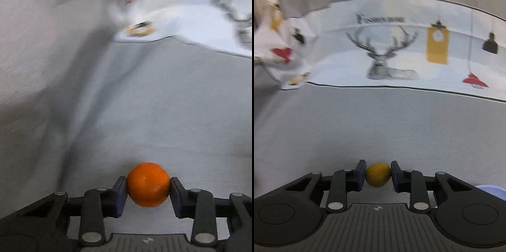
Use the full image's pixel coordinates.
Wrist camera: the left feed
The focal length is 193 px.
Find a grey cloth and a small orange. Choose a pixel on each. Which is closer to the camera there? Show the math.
Grey cloth: at (181, 107), depth: about 25.4 cm
Small orange: at (148, 184), depth: about 13.7 cm
Depths: 13.7 < 25.4
Closer: small orange
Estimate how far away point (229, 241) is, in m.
0.06
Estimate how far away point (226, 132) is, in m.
0.24
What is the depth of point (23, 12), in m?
0.11
